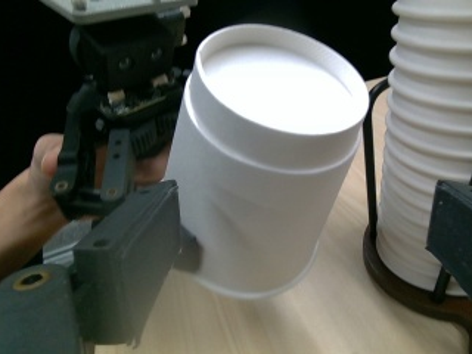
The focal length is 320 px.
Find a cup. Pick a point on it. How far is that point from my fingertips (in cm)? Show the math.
Where the fingertips would meet: at (300, 195), depth ≈ 11.2 cm
Cup: at (266, 143), depth ≈ 9.0 cm
Forward = object depth - fingertip depth = 9.0 - 11.2 = -2.2 cm
Right of the fingertips ≈ -1.1 cm
Down from the fingertips ≈ -1.6 cm
Total distance = sqrt(forward^2 + right^2 + down^2) = sqrt((-2.2)^2 + (-1.1)^2 + (-1.6)^2) = 2.9 cm
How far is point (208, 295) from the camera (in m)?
0.239
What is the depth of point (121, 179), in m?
0.147
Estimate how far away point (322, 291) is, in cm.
23.2
